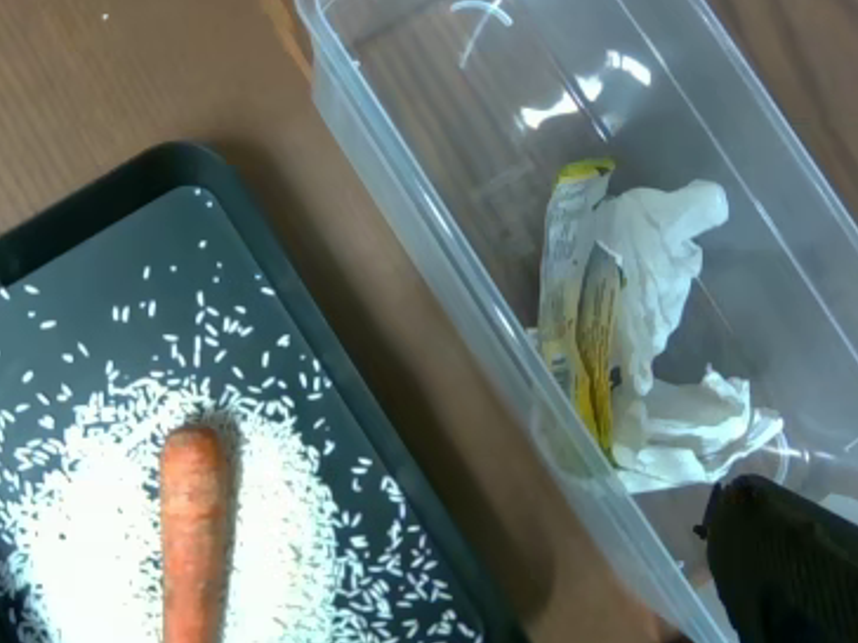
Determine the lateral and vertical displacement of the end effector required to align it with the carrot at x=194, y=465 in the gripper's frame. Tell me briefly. Move the gripper 6.0 centimetres left and 14.3 centimetres down.
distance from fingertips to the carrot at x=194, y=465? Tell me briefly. Distance from the fingertips to the carrot at x=194, y=465: 23.1 centimetres.
